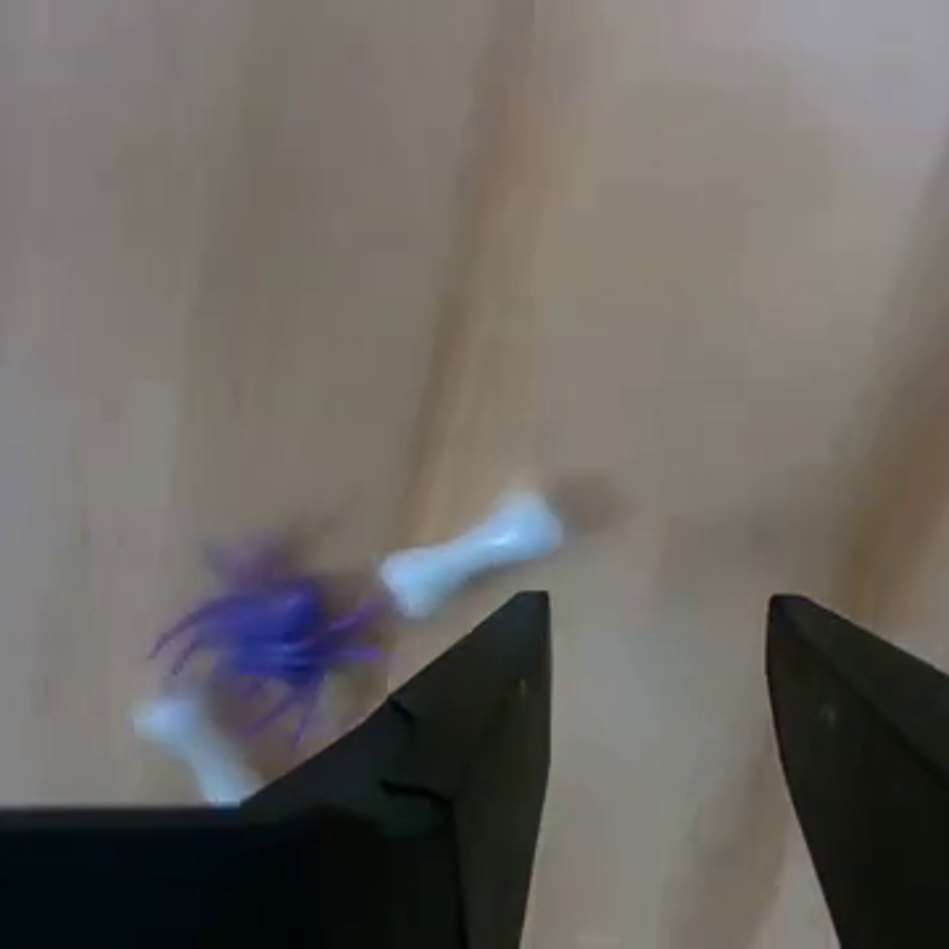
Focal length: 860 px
If I put my fingers on the right side of the purple spider seen at [267, 631], from the camera's view, are they between the purple spider seen at [267, 631] and the white bone seen at [473, 549]?

yes

From the camera's view, which way should the white bone seen at [473, 549] not be slid if it is meant to get closer to the purple spider seen at [267, 631] sideways: left or right?

right

